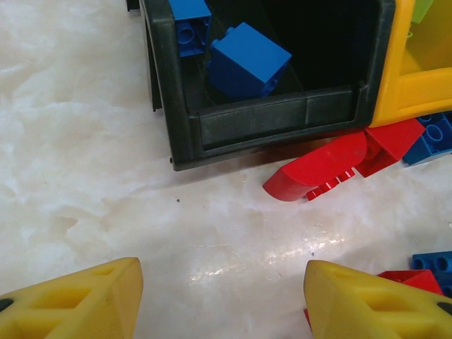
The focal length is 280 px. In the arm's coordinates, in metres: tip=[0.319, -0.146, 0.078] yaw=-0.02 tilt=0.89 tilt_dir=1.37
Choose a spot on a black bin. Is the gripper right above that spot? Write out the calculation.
Black bin: at (336, 39)
Spot straight below the gripper: (197, 280)
Error right in the picture ≈ 0.069 m
Error up in the picture ≈ 0.134 m
Picture right, in the arm's axes = (cos(yaw), sin(yaw)) = (cos(-0.02), sin(-0.02)) = (1.000, -0.020)
Picture up, in the arm's axes = (-sin(yaw), cos(yaw)) = (0.020, 1.000)
Move = error right × picture right + error up × picture up = 0.069 × (1.000, -0.020) + 0.134 × (0.020, 1.000) = (0.072, 0.133) m
New position = tip + move = (0.319, -0.146) + (0.072, 0.133) = (0.391, -0.013) m
Distance to move = √(0.072² + 0.133²) = 0.151 m
Lined up (within 0.02 m)? 0.151 ≥ 0.02, so no
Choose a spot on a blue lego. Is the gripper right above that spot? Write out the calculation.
Blue lego: at (247, 65)
Spot straight below the gripper: (197, 280)
Error right in the picture ≈ 0.018 m
Error up in the picture ≈ 0.116 m
Picture right, in the arm's axes = (cos(yaw), sin(yaw)) = (cos(-0.02), sin(-0.02)) = (1.000, -0.020)
Picture up, in the arm's axes = (-sin(yaw), cos(yaw)) = (0.020, 1.000)
Move = error right × picture right + error up × picture up = 0.018 × (1.000, -0.020) + 0.116 × (0.020, 1.000) = (0.020, 0.116) m
New position = tip + move = (0.319, -0.146) + (0.020, 0.116) = (0.339, -0.030) m
Distance to move = √(0.020² + 0.116²) = 0.118 m
Lined up (within 0.02 m)? 0.118 ≥ 0.02, so no
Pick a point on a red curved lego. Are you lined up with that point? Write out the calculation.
Red curved lego: at (313, 174)
Spot straight below the gripper: (197, 280)
Error right in the picture ≈ 0.057 m
Error up in the picture ≈ 0.055 m
Picture right, in the arm's axes = (cos(yaw), sin(yaw)) = (cos(-0.02), sin(-0.02)) = (1.000, -0.020)
Picture up, in the arm's axes = (-sin(yaw), cos(yaw)) = (0.020, 1.000)
Move = error right × picture right + error up × picture up = 0.057 × (1.000, -0.020) + 0.055 × (0.020, 1.000) = (0.058, 0.054) m
New position = tip + move = (0.319, -0.146) + (0.058, 0.054) = (0.377, -0.092) m
Distance to move = √(0.058² + 0.054²) = 0.079 m
Lined up (within 0.02 m)? 0.079 ≥ 0.02, so no
